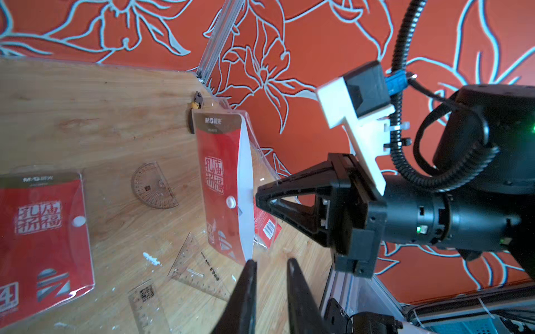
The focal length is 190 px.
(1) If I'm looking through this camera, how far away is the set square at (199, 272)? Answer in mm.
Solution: 312 millimeters
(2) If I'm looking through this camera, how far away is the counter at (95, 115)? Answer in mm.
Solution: 355 millimeters
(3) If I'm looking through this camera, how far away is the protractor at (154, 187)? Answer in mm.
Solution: 345 millimeters
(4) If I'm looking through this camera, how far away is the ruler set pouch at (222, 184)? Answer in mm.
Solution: 179 millimeters
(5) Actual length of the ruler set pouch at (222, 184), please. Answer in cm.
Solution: 15 centimeters
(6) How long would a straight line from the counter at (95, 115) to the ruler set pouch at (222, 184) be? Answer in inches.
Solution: 14 inches
